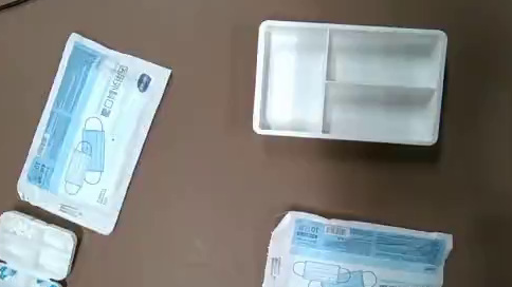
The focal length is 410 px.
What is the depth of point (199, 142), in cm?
56.2
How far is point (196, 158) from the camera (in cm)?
56.4
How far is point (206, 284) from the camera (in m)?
0.574
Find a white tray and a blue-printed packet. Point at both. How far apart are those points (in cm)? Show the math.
White tray: pixel (332, 81), depth ≈ 54.2 cm
Blue-printed packet: pixel (107, 92), depth ≈ 55.3 cm
Offset in the image plane ≈ 30.3 cm
Depth offset = 55.3 - 54.2 = 1.1 cm
Distance = √(offset in the image plane² + depth offset²) = √(30.3² + 1.1²) = 30.3 cm
